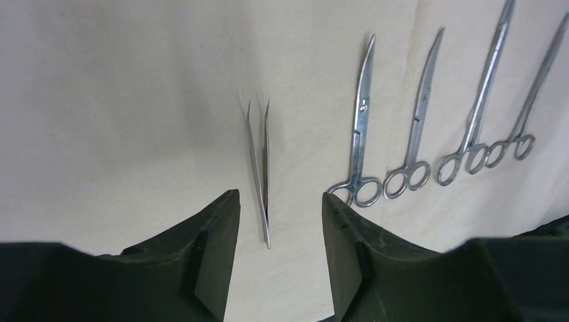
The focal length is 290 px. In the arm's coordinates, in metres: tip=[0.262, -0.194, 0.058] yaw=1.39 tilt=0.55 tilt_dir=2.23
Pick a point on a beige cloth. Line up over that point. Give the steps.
Beige cloth: at (133, 76)
Where the gripper would land: (252, 159)
Offset right in the picture ≈ -0.058 m
Offset up in the picture ≈ 0.057 m
Picture right, in the arm's axes = (cos(yaw), sin(yaw)) = (cos(1.39), sin(1.39)) = (0.180, 0.984)
Picture up, in the arm's axes = (-sin(yaw), cos(yaw)) = (-0.984, 0.180)
Move = offset right × picture right + offset up × picture up = -0.058 × (0.180, 0.984) + 0.057 × (-0.984, 0.180) = (-0.067, -0.047) m
Target = tip + move = (0.262, -0.194) + (-0.067, -0.047) = (0.195, -0.241) m
Length of the move = √((-0.067)² + (-0.047)²) = 0.082 m
Lined up before the move (within 0.02 m)? 0.082 ≥ 0.02, so no
